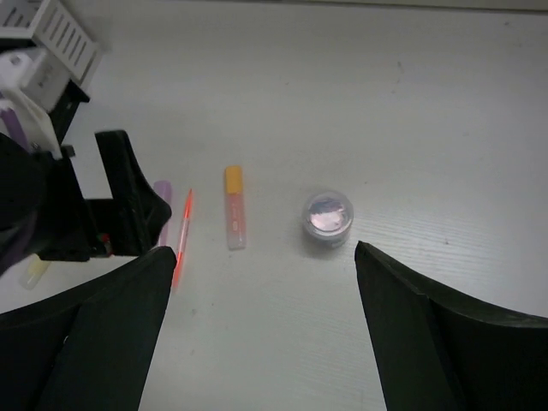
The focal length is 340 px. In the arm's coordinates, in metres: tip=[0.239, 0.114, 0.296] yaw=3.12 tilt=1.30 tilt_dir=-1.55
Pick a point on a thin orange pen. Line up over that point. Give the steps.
Thin orange pen: pixel (185, 223)
Going straight down, the gripper lands at: (306, 318)
Error right in the image ≈ -0.159 m
Error up in the image ≈ 0.129 m
Image right, in the arm's axes = (cos(yaw), sin(yaw)) = (cos(3.12), sin(3.12)) = (-1.000, 0.022)
Image up, in the arm's axes = (-sin(yaw), cos(yaw)) = (-0.022, -1.000)
Move = error right × image right + error up × image up = -0.159 × (-1.000, 0.022) + 0.129 × (-0.022, -1.000) = (0.156, -0.132) m
New position = tip + move = (0.239, 0.114) + (0.156, -0.132) = (0.395, -0.018) m
Distance to move = √(0.156² + (-0.132)²) = 0.204 m
Lined up before moving (within 0.02 m)? 0.204 ≥ 0.02, so no
